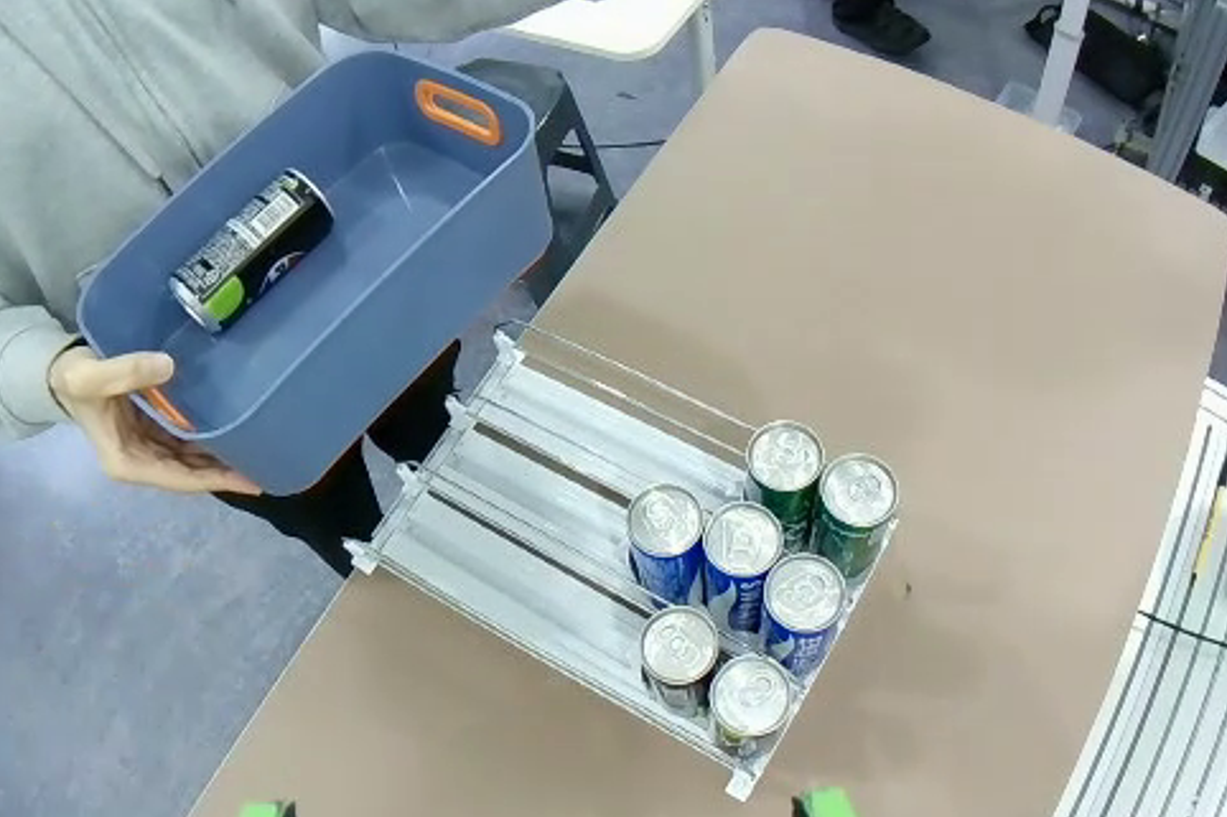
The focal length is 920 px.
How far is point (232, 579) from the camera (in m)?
1.81
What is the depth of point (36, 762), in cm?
173.2
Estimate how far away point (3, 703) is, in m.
1.80
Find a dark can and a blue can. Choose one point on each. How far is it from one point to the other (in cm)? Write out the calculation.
Dark can: pixel (281, 227), depth ≈ 56.0 cm
Blue can: pixel (665, 515), depth ≈ 59.2 cm
Gap in the image plane ≈ 31.4 cm
Depth gap = 59.2 - 56.0 = 3.2 cm
Distance = √(gap in the image plane² + depth gap²) = √(31.4² + 3.2²) = 31.6 cm
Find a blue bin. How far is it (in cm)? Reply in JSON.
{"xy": [423, 164], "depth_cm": 62.6}
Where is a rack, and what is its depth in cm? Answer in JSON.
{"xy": [502, 528], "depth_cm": 75.7}
